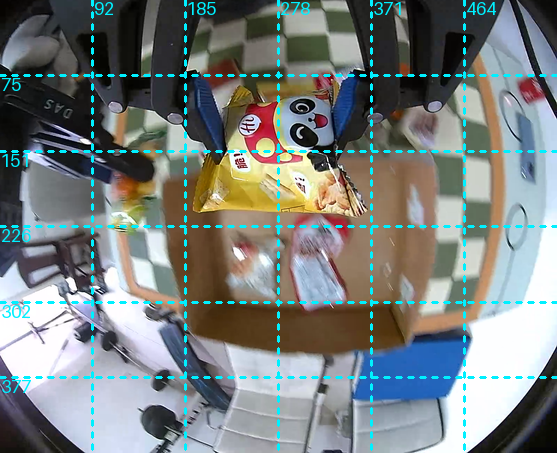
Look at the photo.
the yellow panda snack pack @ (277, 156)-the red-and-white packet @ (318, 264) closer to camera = the yellow panda snack pack
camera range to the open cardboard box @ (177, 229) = 27.6 cm
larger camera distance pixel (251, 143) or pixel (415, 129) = pixel (415, 129)
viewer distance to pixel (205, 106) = 8.0 cm
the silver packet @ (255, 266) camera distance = 33.1 cm
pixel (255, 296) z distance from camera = 35.6 cm
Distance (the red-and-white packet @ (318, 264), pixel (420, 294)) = 15.3 cm
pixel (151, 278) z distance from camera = 42.7 cm
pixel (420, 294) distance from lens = 21.6 cm
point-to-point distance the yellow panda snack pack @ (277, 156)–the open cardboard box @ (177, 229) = 22.8 cm
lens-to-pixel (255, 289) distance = 34.9 cm
